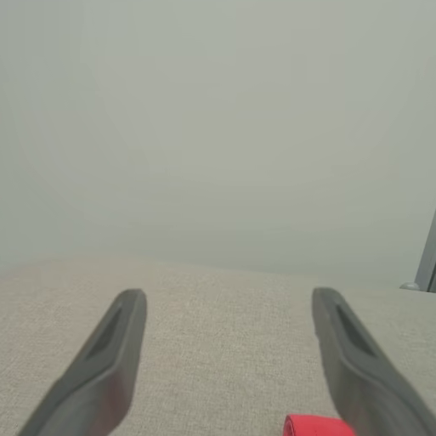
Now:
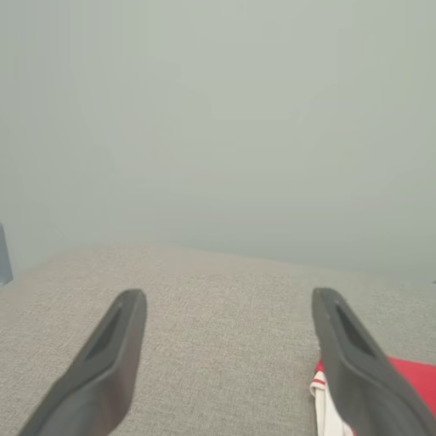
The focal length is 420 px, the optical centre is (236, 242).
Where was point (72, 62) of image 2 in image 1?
[27, 66]
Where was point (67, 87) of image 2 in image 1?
[22, 93]
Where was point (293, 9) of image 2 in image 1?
[254, 13]
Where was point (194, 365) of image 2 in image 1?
[148, 387]
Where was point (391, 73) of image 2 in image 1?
[353, 77]
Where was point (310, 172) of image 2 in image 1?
[276, 177]
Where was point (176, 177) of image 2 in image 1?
[139, 184]
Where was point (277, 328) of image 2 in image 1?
[238, 343]
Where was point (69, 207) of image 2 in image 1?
[27, 218]
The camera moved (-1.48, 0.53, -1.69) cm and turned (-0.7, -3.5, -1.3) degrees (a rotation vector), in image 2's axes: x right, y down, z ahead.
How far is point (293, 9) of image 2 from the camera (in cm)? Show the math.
In image 1: (254, 13)
Lens distortion: small
Corrected for the turn = (254, 13) rotated by (0.7, 3.5, 1.3) degrees = (285, 6)
Parallax in x = 285 − 293 = -8 px, too small to triangulate
Depth by eye ≈ 63.8 cm
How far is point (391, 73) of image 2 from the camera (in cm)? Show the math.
In image 1: (353, 77)
Lens distortion: small
Corrected for the turn = (353, 77) rotated by (0.7, 3.5, 1.3) degrees = (386, 71)
Parallax in x = 386 − 391 = -5 px, too small to triangulate
Depth by eye ≈ 65.5 cm
